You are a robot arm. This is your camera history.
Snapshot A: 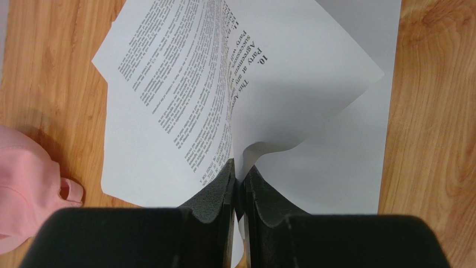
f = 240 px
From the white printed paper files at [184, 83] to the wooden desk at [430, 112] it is 20.1 centimeters.
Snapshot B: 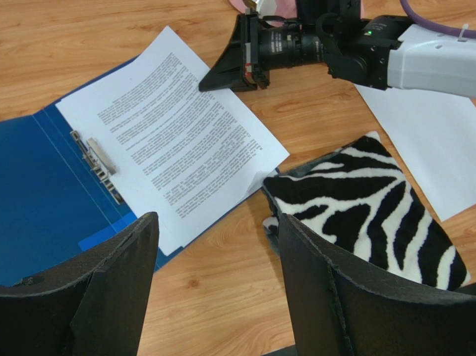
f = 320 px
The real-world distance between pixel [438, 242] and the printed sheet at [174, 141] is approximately 42.9 centimeters.
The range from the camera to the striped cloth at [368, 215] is 47.7 centimeters.
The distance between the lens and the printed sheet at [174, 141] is 51.2 centimeters.
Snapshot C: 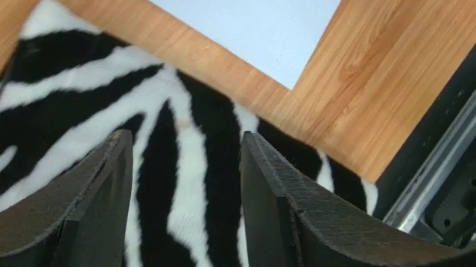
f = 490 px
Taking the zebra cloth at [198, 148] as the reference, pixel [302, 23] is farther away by 6.3 centimeters.
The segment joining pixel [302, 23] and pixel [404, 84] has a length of 10.0 centimeters.
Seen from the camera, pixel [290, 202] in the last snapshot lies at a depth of 9.3 centimeters.
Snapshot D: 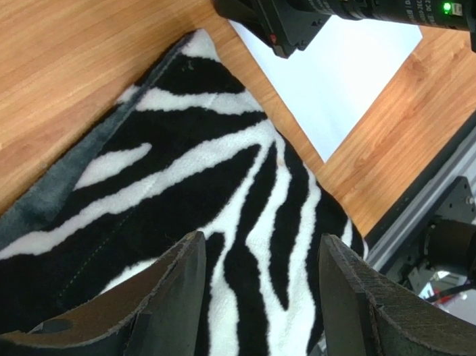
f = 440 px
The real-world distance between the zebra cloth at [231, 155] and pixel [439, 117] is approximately 34.2 centimeters.
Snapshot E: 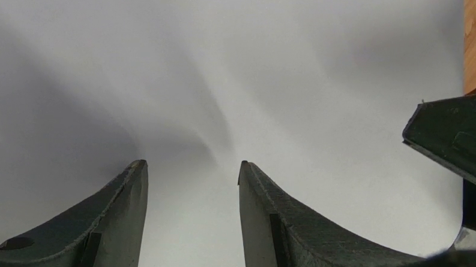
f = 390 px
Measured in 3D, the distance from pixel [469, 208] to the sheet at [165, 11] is 18.1 centimeters.
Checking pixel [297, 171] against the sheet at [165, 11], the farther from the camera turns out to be pixel [297, 171].
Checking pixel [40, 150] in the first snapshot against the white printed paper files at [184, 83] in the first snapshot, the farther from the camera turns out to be pixel [40, 150] in the first snapshot.
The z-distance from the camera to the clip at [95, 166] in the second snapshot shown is 47.7 centimeters.
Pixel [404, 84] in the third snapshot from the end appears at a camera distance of 39.6 centimeters.
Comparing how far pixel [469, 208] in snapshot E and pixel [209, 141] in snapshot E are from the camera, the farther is pixel [469, 208] in snapshot E.
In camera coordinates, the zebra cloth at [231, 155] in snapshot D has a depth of 31.3 centimeters.
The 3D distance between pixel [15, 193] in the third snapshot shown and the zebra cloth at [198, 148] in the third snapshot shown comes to 11.0 centimeters.
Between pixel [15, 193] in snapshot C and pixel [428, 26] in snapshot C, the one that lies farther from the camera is pixel [428, 26] in snapshot C.
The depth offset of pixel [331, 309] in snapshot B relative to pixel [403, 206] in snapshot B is -41.6 centimeters.
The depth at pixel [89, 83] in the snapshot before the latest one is 30.5 centimeters.
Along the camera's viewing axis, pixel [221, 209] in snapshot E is 18.3 centimeters out.
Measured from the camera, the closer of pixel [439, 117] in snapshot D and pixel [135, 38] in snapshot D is pixel [135, 38] in snapshot D.
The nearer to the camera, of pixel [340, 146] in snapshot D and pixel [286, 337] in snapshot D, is pixel [286, 337] in snapshot D.
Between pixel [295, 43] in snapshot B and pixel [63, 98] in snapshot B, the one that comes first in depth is pixel [295, 43] in snapshot B.
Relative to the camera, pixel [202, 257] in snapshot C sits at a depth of 31.3 centimeters.
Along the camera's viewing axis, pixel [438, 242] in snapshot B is 49.0 centimeters out.
